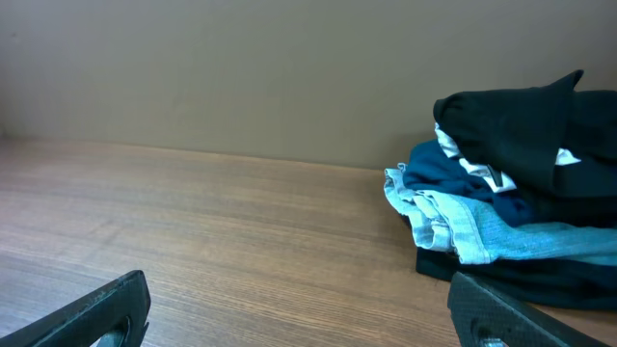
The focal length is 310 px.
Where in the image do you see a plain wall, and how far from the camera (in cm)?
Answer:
x=242, y=67, 60 cm
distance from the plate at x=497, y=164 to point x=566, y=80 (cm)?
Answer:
not found
